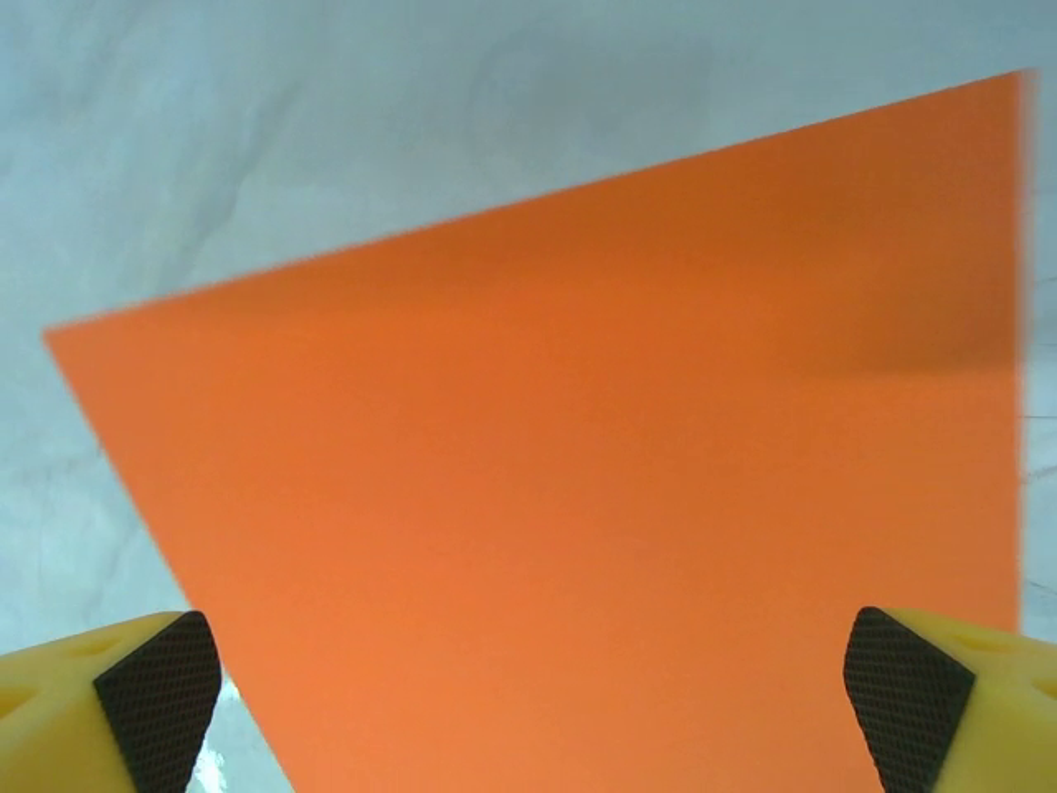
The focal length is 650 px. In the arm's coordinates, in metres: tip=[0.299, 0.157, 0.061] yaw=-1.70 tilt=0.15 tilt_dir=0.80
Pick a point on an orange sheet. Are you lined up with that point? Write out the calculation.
Orange sheet: pixel (530, 494)
Where the gripper would land: (557, 474)
Gap right in the image ~ -0.006 m
Gap up in the image ~ -0.006 m
Image right, in the arm's axes = (cos(yaw), sin(yaw)) = (cos(-1.70), sin(-1.70)) = (-0.129, -0.992)
Image up, in the arm's axes = (-sin(yaw), cos(yaw)) = (0.992, -0.129)
Move = gap right * image right + gap up * image up = -0.006 * (-0.129, -0.992) + (-0.006) * (0.992, -0.129) = (-0.005, 0.007) m
Goal = tip + move = (0.299, 0.157) + (-0.005, 0.007) = (0.294, 0.164) m
Distance to move = sqrt((-0.005)**2 + 0.007**2) = 0.009 m
Lined up (within 0.02 m)? 0.009 < 0.02, so yes
